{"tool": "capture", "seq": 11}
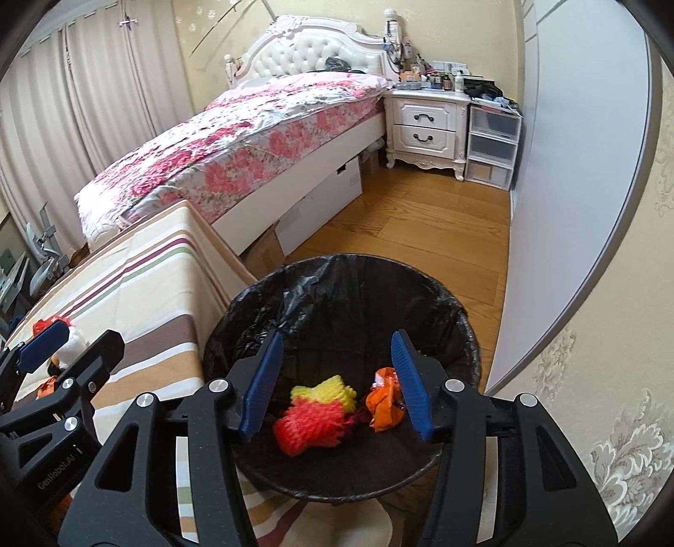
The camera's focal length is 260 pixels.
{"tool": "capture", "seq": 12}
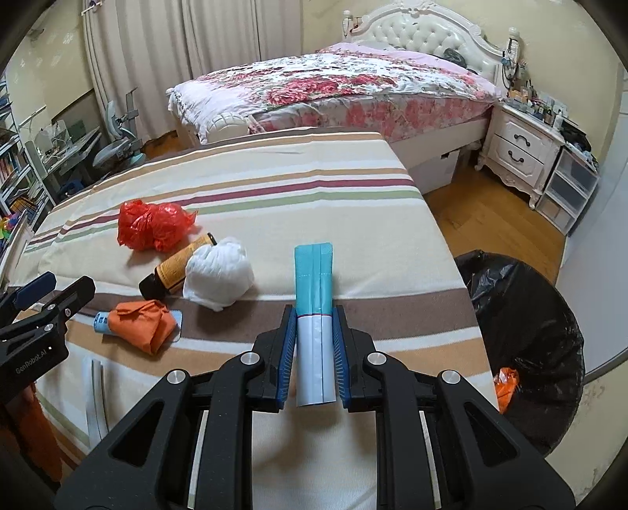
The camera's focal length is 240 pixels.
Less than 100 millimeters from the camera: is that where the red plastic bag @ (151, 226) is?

No.

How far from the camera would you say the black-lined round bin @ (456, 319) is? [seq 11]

237 millimeters.

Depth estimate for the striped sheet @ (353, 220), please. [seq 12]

194 millimeters.

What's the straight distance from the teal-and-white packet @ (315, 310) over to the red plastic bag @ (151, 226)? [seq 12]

162 millimeters.

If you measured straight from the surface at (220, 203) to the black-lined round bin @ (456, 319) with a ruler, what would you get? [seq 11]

737 millimeters.

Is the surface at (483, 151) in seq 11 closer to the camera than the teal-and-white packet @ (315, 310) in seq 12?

No.

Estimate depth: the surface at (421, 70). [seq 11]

1324 millimeters.

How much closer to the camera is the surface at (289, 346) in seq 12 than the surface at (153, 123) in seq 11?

1898 millimeters.

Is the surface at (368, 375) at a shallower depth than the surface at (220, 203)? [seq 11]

Yes.

